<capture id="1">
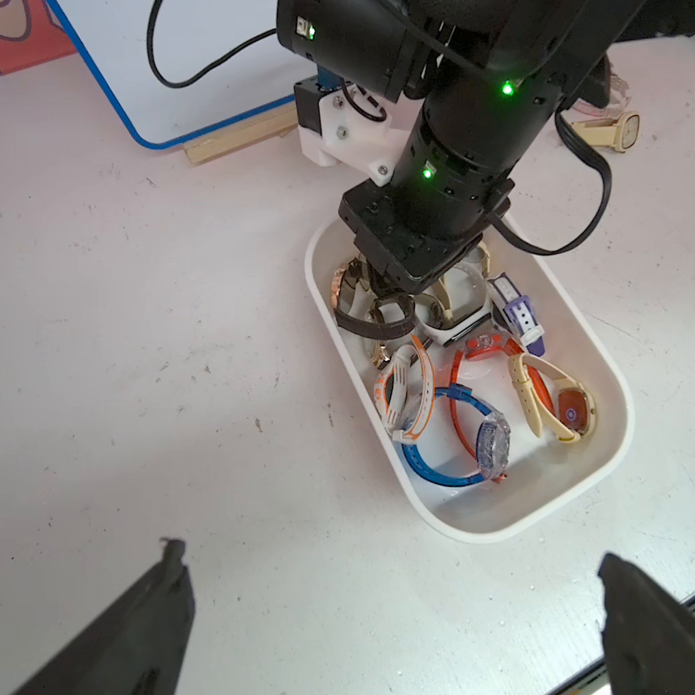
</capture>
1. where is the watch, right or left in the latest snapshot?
right
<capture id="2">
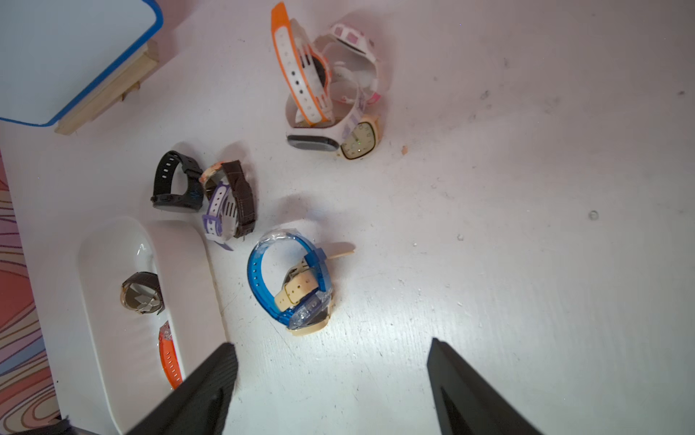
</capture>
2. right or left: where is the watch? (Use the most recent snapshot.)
left
